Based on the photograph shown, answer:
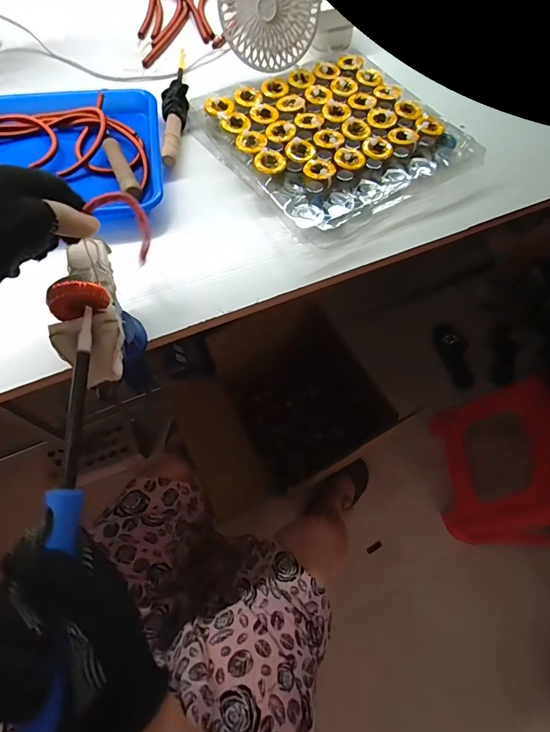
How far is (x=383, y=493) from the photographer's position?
125.9cm

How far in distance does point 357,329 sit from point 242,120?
3.049 ft

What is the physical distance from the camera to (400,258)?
47.2cm

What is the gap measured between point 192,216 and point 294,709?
24.19 inches

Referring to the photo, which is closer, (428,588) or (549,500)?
(549,500)

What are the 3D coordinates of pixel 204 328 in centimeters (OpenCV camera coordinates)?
(-7.8, -4.2, 42.0)

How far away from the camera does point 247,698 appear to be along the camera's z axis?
16.92 inches

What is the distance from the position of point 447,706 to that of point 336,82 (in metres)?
1.473

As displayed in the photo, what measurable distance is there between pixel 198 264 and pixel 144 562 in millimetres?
410

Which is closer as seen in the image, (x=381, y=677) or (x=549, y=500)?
(x=549, y=500)

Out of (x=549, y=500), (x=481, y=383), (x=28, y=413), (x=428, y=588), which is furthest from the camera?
(x=481, y=383)

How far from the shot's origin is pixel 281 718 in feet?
1.428

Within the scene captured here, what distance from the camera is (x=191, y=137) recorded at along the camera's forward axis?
0.552m

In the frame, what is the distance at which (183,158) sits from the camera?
1.746 feet

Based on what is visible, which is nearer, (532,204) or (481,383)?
(532,204)

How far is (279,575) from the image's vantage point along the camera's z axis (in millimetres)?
530

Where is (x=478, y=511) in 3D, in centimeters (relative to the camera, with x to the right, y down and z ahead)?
(52.1, 37.4, 97.3)

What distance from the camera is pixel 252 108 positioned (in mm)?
529

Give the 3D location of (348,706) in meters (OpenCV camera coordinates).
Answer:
(0.204, 0.952, 1.060)

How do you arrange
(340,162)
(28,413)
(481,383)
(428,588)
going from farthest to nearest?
(481,383) > (428,588) > (28,413) > (340,162)

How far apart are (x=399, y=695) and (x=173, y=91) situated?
4.771 feet

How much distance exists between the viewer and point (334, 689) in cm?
109.3

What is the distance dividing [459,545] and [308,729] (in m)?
0.787
